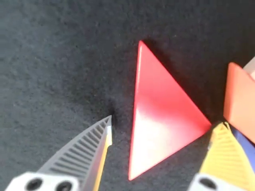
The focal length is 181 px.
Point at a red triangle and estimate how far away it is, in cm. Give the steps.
Position in the image: (159, 95)
Edge pixels: (133, 110), (204, 115)
Size in the image = √((204 − 133)² + (115 − 110)²) = 71 px
Actual size ≈ 4.3 cm
Depth = focal length × actual size / size in the image = 181 × 4.3 / 71 = 11.0 cm
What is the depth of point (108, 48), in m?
0.096
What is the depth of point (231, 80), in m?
0.099
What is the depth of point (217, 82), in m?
0.104
